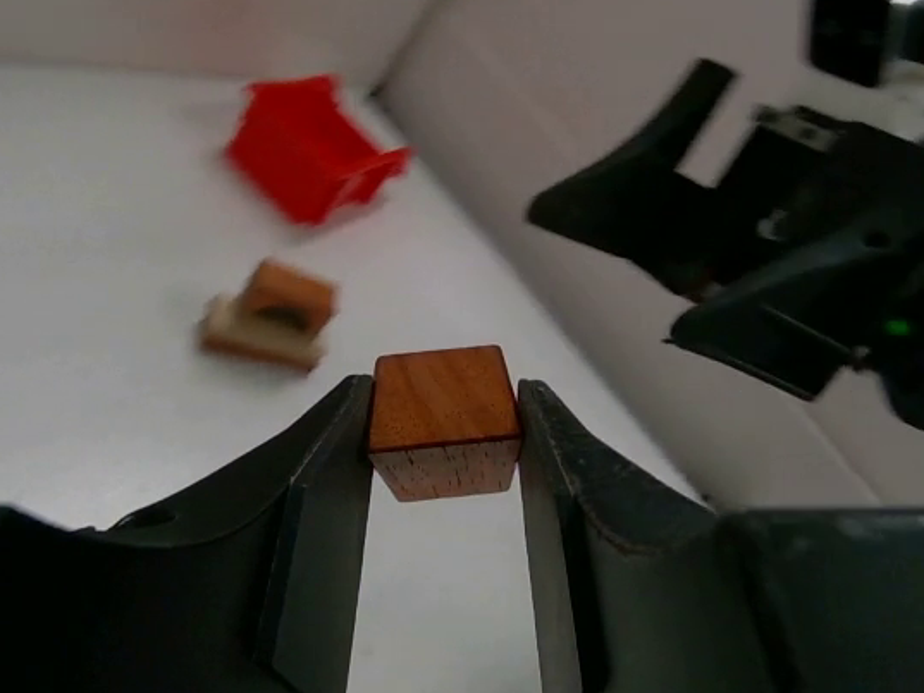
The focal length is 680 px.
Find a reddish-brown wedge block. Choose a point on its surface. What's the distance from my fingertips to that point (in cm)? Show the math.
Where the fingertips would meet: at (444, 391), depth ≈ 14.9 cm
Reddish-brown wedge block: at (444, 420), depth ≈ 12.8 cm
Forward = object depth - fingertip depth = 12.8 - 14.9 = -2.1 cm
Right of the fingertips ≈ 0.1 cm
Down from the fingertips ≈ 0.3 cm
Total distance = √(forward² + right² + down²) = √((-2.1)² + 0.1² + 0.3²) = 2.1 cm
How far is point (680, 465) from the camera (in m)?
0.85
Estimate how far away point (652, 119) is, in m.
0.32
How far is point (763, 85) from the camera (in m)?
0.71
